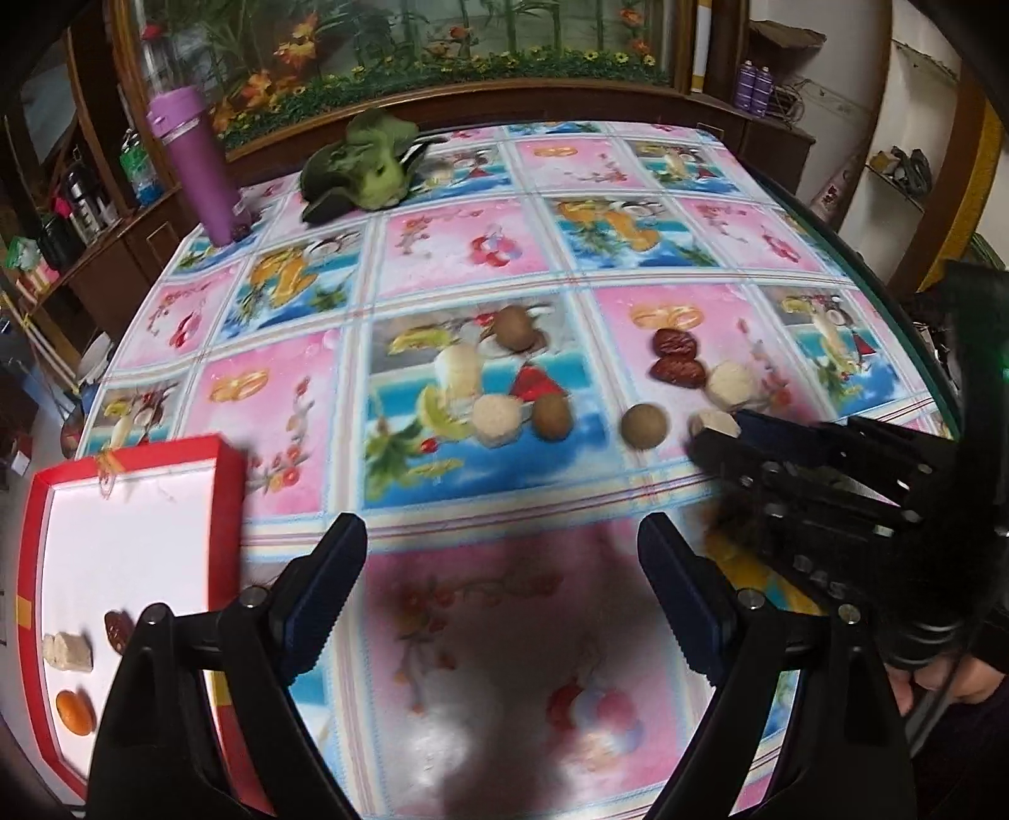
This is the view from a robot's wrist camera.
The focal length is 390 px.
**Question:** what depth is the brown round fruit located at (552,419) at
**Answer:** 168 millimeters

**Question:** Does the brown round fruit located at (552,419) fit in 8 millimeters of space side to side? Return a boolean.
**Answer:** false

